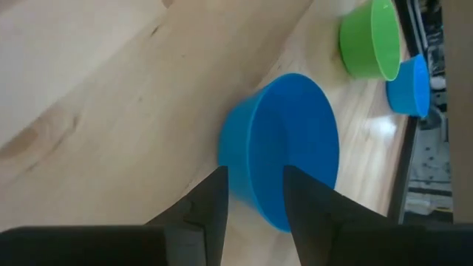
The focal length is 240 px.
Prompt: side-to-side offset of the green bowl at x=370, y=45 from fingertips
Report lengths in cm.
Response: right 15.6 centimeters

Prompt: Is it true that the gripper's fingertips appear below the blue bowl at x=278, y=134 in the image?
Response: yes

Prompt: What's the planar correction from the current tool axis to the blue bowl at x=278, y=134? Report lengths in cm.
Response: right 3.1 centimeters; down 2.5 centimeters

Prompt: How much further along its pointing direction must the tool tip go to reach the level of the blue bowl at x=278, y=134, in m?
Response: 0.120 meters

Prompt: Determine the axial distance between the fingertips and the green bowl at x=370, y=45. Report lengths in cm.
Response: 21.6 centimeters

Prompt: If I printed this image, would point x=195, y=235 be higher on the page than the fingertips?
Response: no

